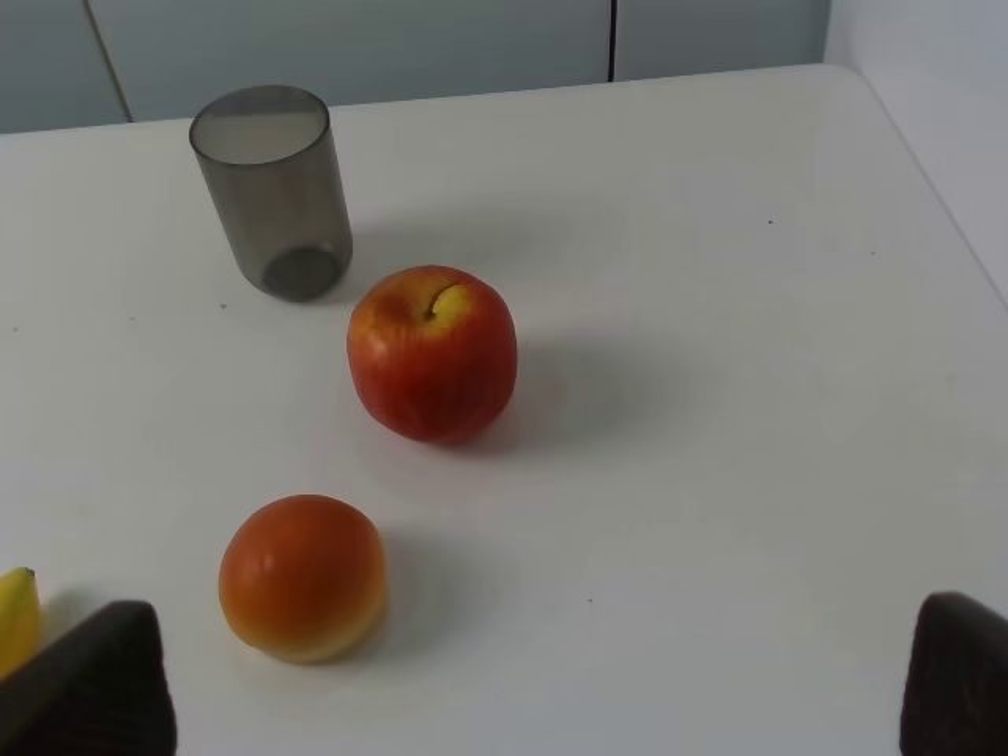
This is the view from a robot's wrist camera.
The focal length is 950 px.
Measured from the camera, the closer of the cup and the round fruit @ (x=303, y=567) is the round fruit.
The physical length of the cup comes to roughly 0.111 m.
The span of the round fruit @ (x=303, y=567) from edge to edge is 0.063 m.
The span of the apple @ (x=432, y=345) from edge to edge is 0.075 m.
